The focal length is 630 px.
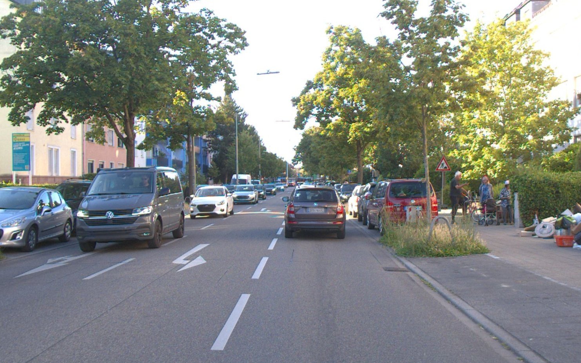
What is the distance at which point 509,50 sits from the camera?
2828cm

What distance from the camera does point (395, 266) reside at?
12.2 meters

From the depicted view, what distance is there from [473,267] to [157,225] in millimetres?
7751

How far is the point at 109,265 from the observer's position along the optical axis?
12391 mm

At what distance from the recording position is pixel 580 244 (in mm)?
13626

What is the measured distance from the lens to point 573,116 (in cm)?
3351

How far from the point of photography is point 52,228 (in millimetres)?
17395

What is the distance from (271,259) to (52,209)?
7298mm

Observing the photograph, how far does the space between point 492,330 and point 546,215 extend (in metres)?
14.1

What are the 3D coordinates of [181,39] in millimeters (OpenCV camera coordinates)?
(-4036, -5009, 23653)

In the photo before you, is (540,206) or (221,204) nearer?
(540,206)

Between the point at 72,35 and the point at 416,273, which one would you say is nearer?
the point at 416,273

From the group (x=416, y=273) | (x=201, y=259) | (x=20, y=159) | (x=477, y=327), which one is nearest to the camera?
(x=477, y=327)

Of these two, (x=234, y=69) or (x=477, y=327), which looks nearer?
(x=477, y=327)

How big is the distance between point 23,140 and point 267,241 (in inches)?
952

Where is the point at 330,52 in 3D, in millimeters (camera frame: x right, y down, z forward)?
(2321, -7063, 36412)

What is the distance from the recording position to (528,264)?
11.5 metres

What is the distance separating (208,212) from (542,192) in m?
16.1

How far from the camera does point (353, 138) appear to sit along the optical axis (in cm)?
3361

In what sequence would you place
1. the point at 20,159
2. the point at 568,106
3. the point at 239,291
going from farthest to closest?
the point at 20,159 → the point at 568,106 → the point at 239,291

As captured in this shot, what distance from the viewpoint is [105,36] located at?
73.8 feet

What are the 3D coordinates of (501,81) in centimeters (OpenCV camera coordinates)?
(973, -438, 2900)

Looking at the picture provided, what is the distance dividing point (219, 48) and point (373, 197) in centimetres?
965
